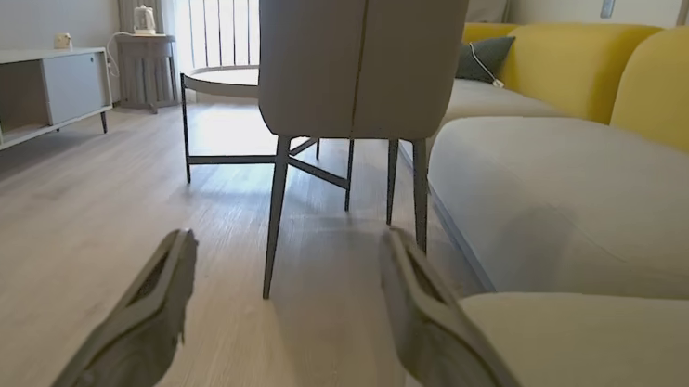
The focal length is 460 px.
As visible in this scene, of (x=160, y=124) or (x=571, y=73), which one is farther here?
(x=160, y=124)

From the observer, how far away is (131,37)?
308.9 cm

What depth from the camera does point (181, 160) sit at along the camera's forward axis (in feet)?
7.019

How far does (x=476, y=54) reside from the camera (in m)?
2.424

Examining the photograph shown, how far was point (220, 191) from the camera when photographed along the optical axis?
176.7 cm

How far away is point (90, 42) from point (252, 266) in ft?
8.827

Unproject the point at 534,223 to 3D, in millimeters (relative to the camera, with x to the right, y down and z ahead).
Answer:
(338, 52, 879)

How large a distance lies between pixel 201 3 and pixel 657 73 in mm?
3190

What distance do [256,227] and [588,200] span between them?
3.118 ft

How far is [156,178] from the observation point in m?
1.871

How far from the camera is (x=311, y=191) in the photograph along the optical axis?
179.1 centimetres

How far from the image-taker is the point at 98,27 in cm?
310.5

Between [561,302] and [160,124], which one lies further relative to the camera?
[160,124]

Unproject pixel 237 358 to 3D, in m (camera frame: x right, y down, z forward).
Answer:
(-0.215, 0.329, 0.910)

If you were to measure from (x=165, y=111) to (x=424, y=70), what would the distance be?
2.827m

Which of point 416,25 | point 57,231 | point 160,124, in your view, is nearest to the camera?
point 416,25

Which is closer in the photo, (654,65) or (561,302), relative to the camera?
(561,302)

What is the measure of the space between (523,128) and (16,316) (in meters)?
1.370

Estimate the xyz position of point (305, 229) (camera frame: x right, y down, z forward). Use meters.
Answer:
(-0.129, 0.115, 1.466)

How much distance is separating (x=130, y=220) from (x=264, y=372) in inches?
34.33

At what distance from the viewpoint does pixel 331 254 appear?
4.339 feet

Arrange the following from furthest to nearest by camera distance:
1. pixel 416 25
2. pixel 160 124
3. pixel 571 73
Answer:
pixel 160 124 > pixel 571 73 > pixel 416 25

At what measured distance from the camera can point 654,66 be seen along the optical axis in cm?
154.7
